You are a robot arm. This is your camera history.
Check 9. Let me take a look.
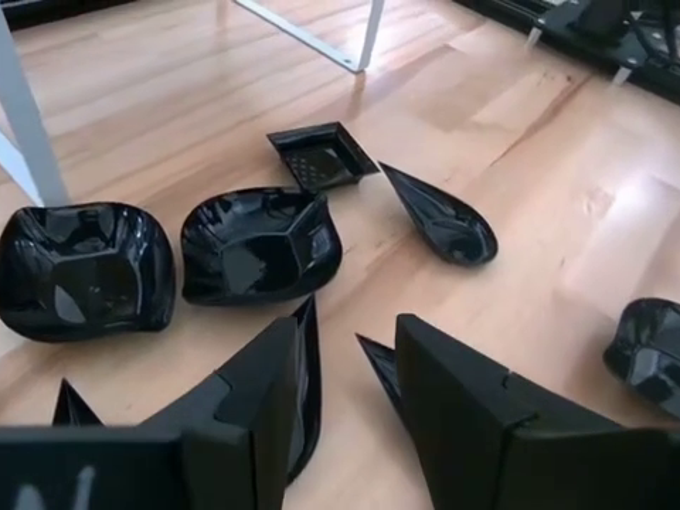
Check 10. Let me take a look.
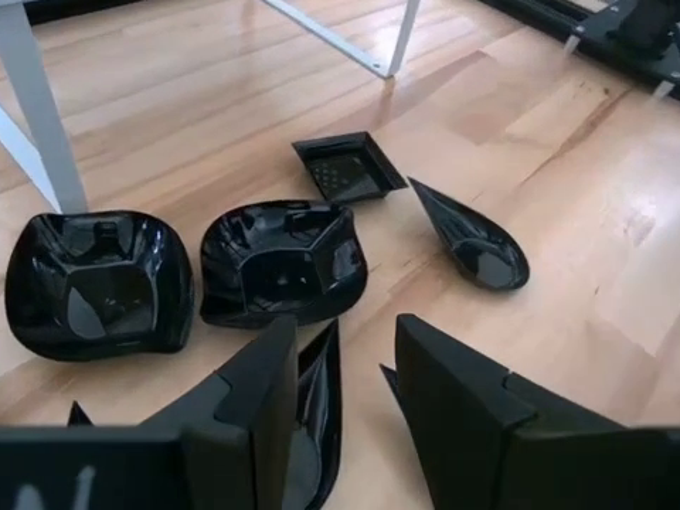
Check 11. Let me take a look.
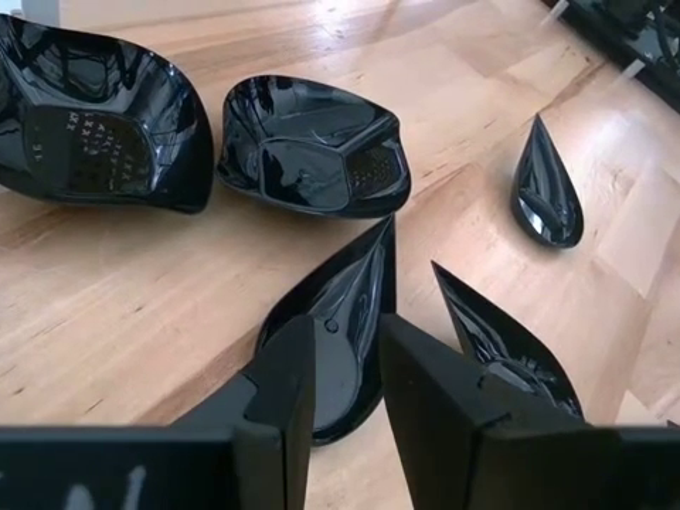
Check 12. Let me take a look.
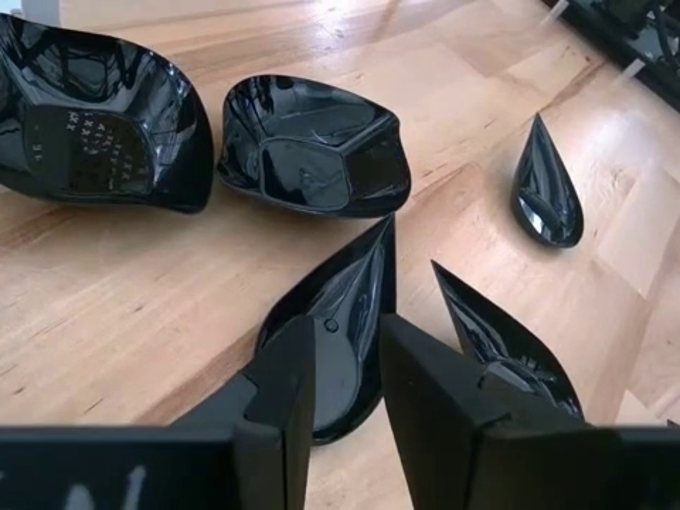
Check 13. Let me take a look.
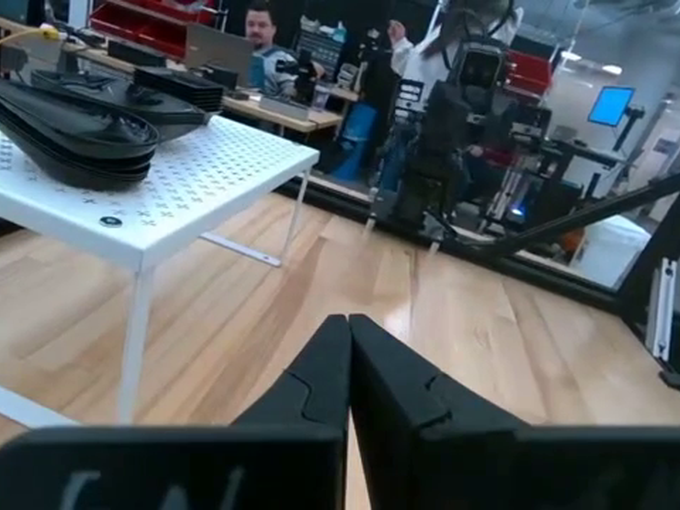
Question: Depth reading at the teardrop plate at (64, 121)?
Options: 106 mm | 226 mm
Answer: 226 mm

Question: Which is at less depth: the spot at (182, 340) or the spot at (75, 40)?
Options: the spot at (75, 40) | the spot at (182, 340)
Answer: the spot at (182, 340)

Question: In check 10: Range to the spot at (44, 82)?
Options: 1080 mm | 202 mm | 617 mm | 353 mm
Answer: 202 mm

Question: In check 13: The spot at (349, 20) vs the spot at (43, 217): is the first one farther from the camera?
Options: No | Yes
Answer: Yes

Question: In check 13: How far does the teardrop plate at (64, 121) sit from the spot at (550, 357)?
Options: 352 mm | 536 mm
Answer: 536 mm

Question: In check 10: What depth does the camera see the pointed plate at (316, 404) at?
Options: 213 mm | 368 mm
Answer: 213 mm

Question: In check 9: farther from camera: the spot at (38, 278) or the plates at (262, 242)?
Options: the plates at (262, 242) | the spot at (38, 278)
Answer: the plates at (262, 242)

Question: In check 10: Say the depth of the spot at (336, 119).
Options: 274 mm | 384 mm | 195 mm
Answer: 384 mm

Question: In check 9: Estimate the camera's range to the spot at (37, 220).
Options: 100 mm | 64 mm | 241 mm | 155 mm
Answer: 241 mm

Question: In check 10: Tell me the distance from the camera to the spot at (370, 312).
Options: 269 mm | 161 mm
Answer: 269 mm

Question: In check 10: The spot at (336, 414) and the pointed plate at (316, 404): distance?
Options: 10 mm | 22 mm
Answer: 10 mm

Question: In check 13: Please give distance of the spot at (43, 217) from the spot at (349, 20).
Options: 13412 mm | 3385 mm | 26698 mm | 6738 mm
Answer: 3385 mm

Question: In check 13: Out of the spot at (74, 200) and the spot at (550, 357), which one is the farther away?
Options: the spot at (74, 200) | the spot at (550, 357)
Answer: the spot at (550, 357)

